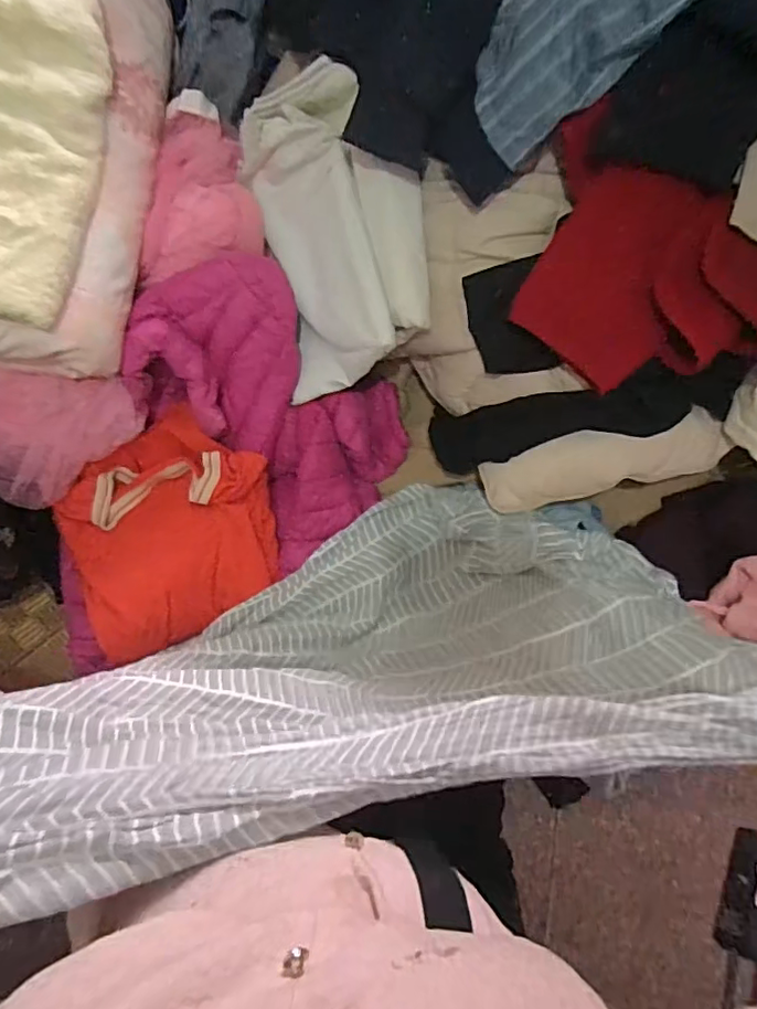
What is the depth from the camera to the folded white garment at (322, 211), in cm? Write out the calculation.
Edges: (286, 57), (360, 378)
Physical span parallel to the image plane ≈ 36.4 cm
Span in the image = √((360 − 286)² + (378 − 57)²) = 329 px
Focal length ≈ 630 px
Distance = focal length × physical span ÷ span in the image = 630 × 36.4 ÷ 329 = 69.7 cm
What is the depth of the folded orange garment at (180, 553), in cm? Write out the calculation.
Edges: (77, 589), (266, 463)
Physical span parallel to the image plane ≈ 27.3 cm
Span in the image = √((266 − 77)² + (589 − 463)²) = 227 px
Distance = focal length × physical span ÷ span in the image = 630 × 27.3 ÷ 227 = 75.8 cm
